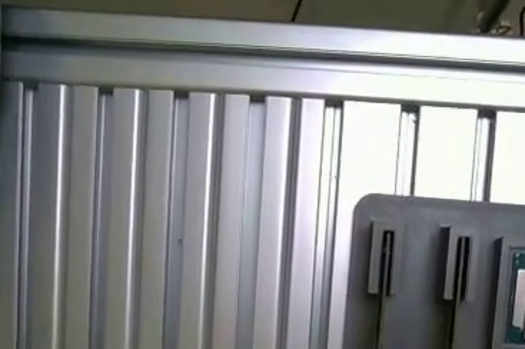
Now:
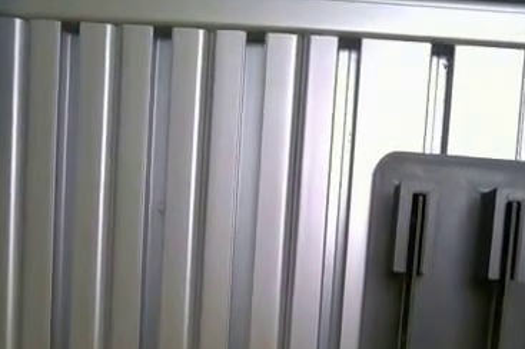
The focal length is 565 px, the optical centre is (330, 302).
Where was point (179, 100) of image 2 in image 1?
[194, 151]
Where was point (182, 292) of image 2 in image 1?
[197, 308]
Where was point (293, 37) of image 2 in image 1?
[288, 100]
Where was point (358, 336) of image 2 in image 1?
[341, 344]
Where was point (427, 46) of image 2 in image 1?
[397, 106]
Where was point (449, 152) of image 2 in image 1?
[416, 193]
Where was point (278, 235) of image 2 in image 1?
[275, 261]
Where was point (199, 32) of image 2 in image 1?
[211, 95]
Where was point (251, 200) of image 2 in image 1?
[253, 232]
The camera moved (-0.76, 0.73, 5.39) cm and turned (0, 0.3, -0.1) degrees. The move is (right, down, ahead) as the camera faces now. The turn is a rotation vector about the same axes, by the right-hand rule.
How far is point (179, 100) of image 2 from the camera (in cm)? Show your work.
Match in image 1: (194, 151)
Lens distortion: small
Corrected for the turn = (194, 151) rotated by (0, -0.3, 0.1) degrees = (191, 151)
Disparity in y = 151 - 100 = 51 px
Pixels from centre = 151 - 302 = -151 px
Depth = (focal length · move down - pixels from centre · move ahead) / disparity = (565 · 0.73 - (-151) · 5.39) / 51 = (412.45 - (-813.89)) / 51 = 1226.34 / 51 = 24.0 cm
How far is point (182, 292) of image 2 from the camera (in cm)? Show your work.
Match in image 1: (197, 308)
Lens distortion: small
Corrected for the turn = (197, 308) rotated by (0, -0.3, 0.1) degrees = (194, 308)
Disparity in y = 308 - 292 = 16 px
Pixels from centre = 308 - 302 = 6 px
Depth = (focal length · move down - pixels from centre · move ahead) / disparity = (565 · 0.73 - 6 · 5.39) / 16 = (412.45 - 32.34) / 16 = 380.11 / 16 = 23.8 cm
